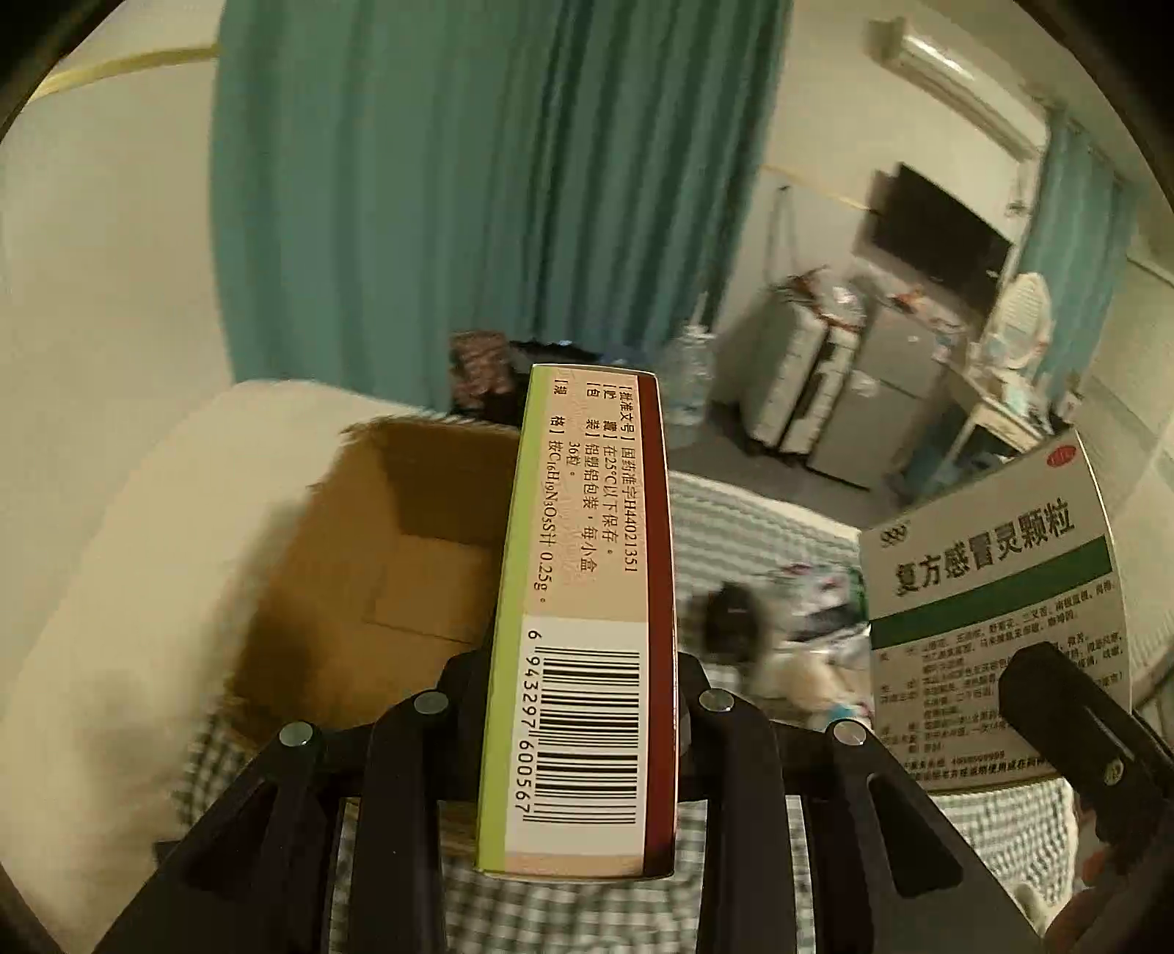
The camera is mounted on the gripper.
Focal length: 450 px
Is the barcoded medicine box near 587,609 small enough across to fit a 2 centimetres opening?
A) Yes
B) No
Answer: B
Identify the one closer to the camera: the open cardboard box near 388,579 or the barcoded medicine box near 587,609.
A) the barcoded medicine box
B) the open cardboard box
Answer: A
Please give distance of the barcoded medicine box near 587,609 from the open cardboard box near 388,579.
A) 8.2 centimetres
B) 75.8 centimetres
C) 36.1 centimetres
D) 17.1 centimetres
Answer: C
